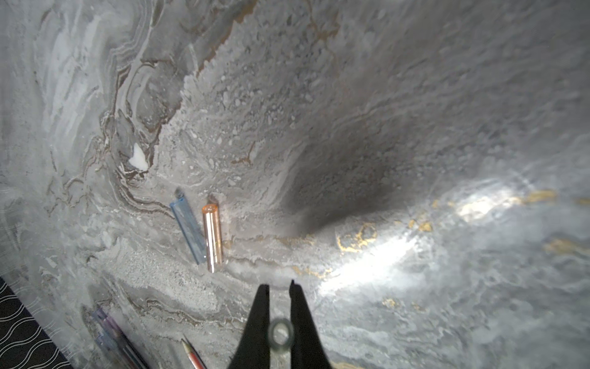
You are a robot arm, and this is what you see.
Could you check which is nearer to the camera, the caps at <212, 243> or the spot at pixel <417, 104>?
spot at pixel <417, 104>
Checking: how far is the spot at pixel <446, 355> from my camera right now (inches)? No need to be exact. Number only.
4
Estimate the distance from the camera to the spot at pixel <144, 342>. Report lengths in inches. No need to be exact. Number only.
11
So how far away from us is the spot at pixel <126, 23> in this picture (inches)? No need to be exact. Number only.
5
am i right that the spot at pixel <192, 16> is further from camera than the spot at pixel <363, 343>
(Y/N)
N.
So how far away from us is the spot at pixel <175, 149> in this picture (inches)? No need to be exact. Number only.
5
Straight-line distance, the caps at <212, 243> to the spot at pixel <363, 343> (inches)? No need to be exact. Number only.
4
